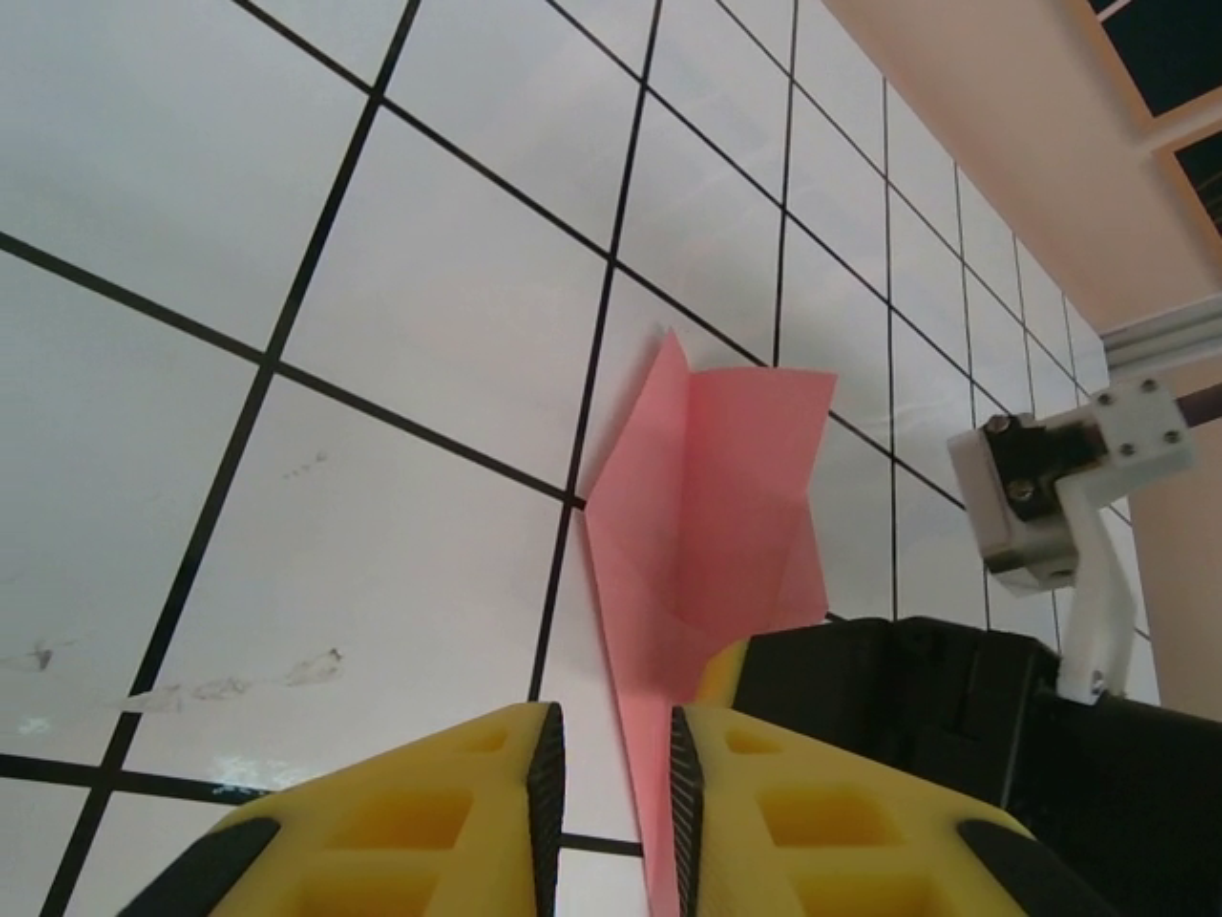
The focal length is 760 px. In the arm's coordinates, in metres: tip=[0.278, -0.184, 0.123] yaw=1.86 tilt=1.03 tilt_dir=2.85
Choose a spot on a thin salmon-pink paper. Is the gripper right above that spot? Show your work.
Thin salmon-pink paper: pixel (697, 514)
Going straight down, the gripper lands at: (282, 734)
Offset right in the picture ≈ 0.140 m
Offset up in the picture ≈ 0.077 m
Picture right, in the arm's axes = (cos(yaw), sin(yaw)) = (cos(1.86), sin(1.86)) = (-0.285, 0.958)
Picture up, in the arm's axes = (-sin(yaw), cos(yaw)) = (-0.958, -0.285)
Move = offset right · picture right + offset up · picture up = 0.140 · (-0.285, 0.958) + 0.077 · (-0.958, -0.285) = (-0.114, 0.112) m
New position = tip + move = (0.278, -0.184) + (-0.114, 0.112) = (0.164, -0.072) m
Length of the move = √((-0.114)² + 0.112²) = 0.160 m
Lined up (within 0.02 m)? 0.160 ≥ 0.02, so no
